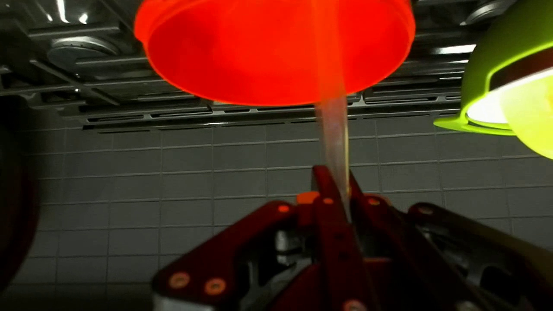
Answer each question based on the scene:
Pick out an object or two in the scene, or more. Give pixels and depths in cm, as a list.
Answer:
- pale stick [334,147]: 15.2 cm

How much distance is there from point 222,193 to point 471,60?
0.43 meters

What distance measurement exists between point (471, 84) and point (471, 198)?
35.1cm

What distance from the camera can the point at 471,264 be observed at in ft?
0.35

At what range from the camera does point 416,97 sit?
472 millimetres

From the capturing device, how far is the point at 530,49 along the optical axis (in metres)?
0.19

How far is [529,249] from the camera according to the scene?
10.0 cm

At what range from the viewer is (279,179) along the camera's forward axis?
0.56 meters

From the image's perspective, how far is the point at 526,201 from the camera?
1.681 ft

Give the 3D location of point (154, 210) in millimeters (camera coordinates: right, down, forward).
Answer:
(-221, 100, 572)

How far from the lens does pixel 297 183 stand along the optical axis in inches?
21.77

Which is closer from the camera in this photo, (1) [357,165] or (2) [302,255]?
(2) [302,255]

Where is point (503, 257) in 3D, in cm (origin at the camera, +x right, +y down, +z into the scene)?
(7.0, 3.2, 9.8)

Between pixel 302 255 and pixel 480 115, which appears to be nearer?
pixel 302 255

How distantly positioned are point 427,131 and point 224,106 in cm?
34.5

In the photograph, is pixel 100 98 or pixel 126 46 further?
pixel 100 98

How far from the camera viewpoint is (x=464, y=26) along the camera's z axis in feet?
0.94

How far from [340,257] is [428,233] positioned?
45 millimetres
